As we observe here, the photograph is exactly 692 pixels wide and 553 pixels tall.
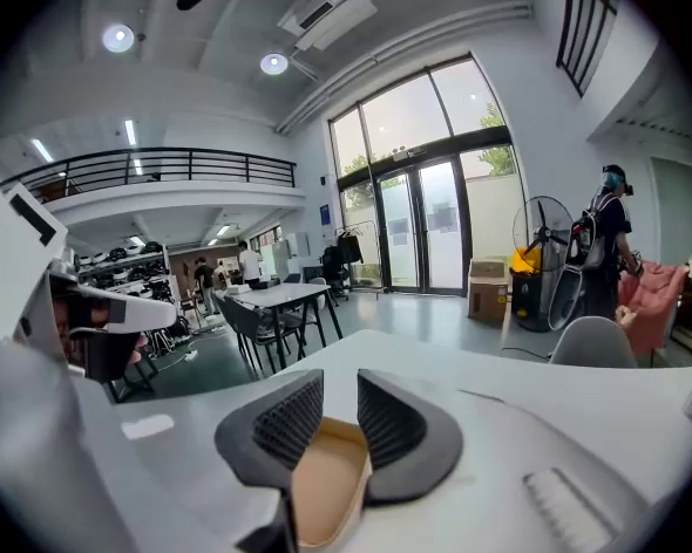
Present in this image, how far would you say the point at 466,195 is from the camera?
240.5 cm

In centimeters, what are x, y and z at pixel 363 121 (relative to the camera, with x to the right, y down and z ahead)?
(39.2, -338.0, 314.0)

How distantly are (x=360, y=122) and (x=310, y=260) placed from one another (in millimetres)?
3499

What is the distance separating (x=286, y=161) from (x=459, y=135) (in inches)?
154.46

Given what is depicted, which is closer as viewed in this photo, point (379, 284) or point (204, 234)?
point (379, 284)

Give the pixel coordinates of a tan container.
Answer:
(324, 480)

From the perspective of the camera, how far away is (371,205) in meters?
3.563

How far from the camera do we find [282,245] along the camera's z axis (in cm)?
458.4

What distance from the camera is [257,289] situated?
1789mm

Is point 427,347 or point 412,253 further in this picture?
point 412,253

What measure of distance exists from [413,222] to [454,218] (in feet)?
2.379

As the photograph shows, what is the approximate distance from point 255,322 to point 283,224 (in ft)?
14.699

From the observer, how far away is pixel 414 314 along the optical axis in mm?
2442

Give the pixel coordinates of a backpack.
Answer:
(590, 243)

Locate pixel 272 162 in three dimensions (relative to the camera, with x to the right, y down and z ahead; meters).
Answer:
(-1.810, -2.881, 3.803)

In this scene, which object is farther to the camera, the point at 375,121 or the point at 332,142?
the point at 332,142

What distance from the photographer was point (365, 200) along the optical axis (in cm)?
362.4

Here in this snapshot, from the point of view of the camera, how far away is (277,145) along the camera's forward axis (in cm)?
387.1

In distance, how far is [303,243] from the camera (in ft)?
14.486
